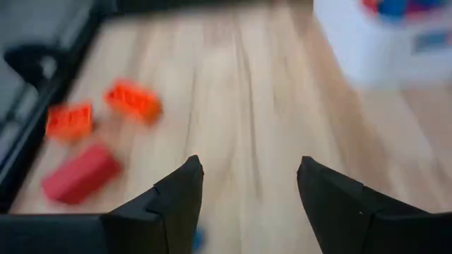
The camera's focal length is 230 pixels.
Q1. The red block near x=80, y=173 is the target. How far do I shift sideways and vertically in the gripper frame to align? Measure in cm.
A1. 14.1 cm to the left, 5.0 cm down

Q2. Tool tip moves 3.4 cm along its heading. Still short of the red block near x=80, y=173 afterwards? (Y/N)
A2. Y

